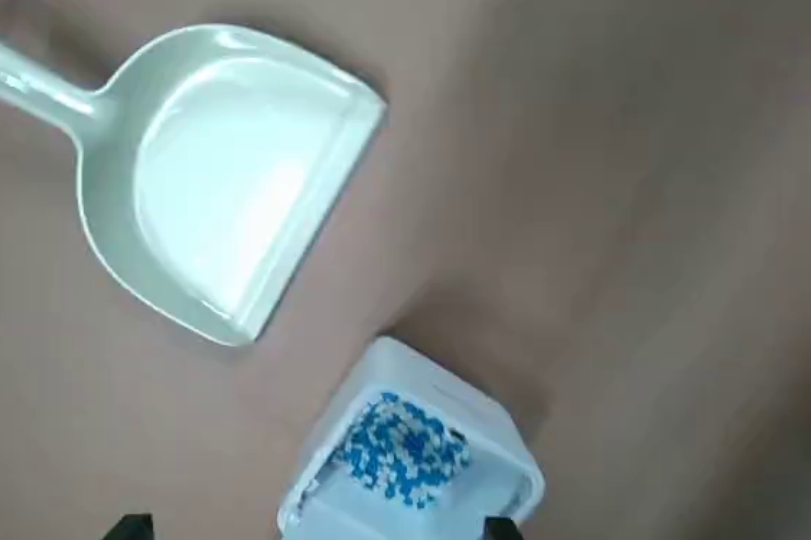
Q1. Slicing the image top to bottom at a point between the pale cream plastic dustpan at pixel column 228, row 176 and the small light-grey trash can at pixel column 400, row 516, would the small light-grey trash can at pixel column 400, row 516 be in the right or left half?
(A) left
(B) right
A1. (B)

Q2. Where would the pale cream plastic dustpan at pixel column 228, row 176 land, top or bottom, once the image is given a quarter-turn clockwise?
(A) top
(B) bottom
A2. (A)

